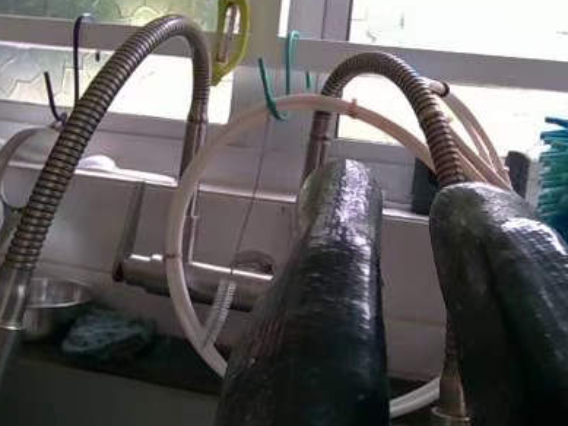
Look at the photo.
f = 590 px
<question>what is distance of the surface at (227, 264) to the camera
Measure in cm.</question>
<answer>Approximately 47.3 centimeters.</answer>
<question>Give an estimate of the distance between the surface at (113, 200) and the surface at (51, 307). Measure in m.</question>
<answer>About 0.097 meters.</answer>
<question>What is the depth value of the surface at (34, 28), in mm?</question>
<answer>The depth is 529 millimeters.</answer>
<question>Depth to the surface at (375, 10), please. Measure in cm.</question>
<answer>52.5 centimeters.</answer>
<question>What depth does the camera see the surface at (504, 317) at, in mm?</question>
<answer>About 64 millimeters.</answer>
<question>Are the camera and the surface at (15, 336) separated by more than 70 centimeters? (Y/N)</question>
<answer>N</answer>
